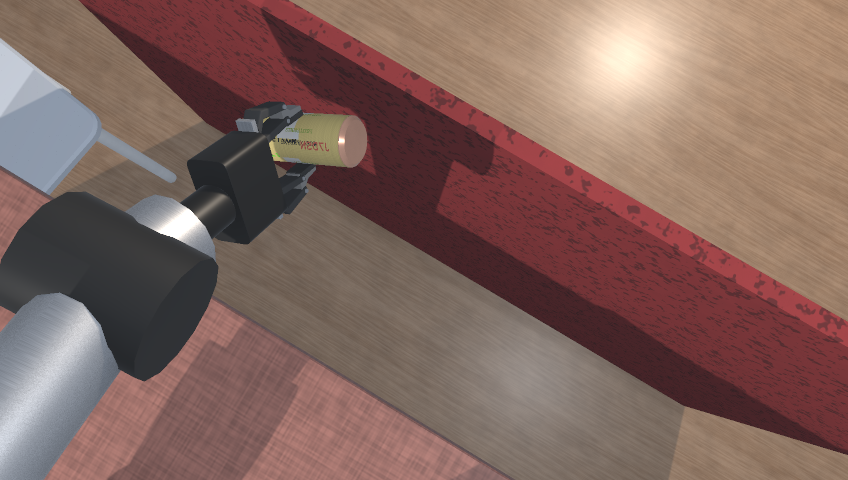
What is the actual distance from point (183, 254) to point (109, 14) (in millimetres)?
788

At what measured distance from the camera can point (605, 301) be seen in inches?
39.63

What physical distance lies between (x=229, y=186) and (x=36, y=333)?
0.20 m

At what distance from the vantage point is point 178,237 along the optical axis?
1.711ft

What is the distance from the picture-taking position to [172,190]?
5.890ft

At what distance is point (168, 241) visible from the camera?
0.50 metres

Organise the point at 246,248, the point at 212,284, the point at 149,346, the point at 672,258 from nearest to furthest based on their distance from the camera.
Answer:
the point at 149,346
the point at 212,284
the point at 672,258
the point at 246,248

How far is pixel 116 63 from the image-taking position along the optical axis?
6.035 feet

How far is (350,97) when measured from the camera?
0.73 metres

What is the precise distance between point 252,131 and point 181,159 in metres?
1.29

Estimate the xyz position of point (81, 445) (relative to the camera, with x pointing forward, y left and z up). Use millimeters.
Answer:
(856, 440, -264)

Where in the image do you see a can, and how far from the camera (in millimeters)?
(321,140), 667 millimeters

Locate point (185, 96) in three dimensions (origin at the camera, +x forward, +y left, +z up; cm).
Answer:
(153.6, 55.1, 33.1)

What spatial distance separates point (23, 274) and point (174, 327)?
0.356 feet

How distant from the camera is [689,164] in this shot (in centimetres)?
181.7

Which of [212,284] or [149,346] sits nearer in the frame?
[149,346]

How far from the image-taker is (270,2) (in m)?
0.62

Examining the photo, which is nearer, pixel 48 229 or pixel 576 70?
pixel 48 229
